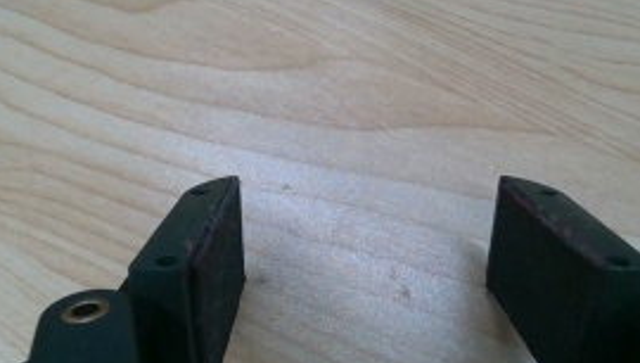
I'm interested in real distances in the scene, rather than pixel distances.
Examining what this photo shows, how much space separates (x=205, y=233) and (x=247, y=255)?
1.59 inches

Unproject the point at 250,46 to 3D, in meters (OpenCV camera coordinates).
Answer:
(-0.020, -0.038, 0.147)

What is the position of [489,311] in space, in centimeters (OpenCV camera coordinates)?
(3.5, 2.7, 10.5)

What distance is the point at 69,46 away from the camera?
0.149 m

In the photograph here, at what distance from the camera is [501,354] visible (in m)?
0.101

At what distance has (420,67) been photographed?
14.0 centimetres

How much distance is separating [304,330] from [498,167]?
6.0 cm

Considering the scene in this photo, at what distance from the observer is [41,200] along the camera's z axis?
12.4 centimetres

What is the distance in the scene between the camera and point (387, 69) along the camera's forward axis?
140mm

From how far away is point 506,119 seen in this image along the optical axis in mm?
130

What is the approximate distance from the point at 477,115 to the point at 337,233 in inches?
1.91

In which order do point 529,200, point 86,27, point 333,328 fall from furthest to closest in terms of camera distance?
point 86,27, point 333,328, point 529,200

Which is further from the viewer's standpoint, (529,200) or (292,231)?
(292,231)

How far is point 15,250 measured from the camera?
4.62 inches

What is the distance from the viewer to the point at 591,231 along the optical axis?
0.073 meters

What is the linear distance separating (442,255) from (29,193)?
0.324ft

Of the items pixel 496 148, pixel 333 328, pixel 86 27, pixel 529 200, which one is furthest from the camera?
pixel 86 27

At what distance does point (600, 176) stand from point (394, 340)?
64 mm

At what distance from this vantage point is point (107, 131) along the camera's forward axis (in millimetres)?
134

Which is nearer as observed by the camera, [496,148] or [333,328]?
[333,328]

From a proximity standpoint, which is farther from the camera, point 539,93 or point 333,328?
point 539,93

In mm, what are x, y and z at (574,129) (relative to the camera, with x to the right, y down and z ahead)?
(64, -13, 128)
